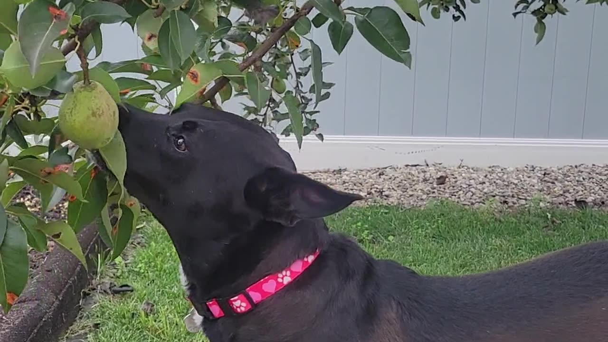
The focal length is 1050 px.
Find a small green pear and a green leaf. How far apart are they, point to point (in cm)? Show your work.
Small green pear: pixel (89, 116), depth ≈ 91.6 cm
Green leaf: pixel (47, 175), depth ≈ 101.7 cm
Difference across the image ≈ 8.1 cm
Depth difference = 101.7 - 91.6 = 10.1 cm
Straight-line distance = √(difference across the image² + depth difference²) = √(8.1² + 10.1²) = 12.9 cm
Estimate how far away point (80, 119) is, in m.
0.91
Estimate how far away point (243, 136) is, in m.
1.25
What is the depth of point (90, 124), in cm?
91.7
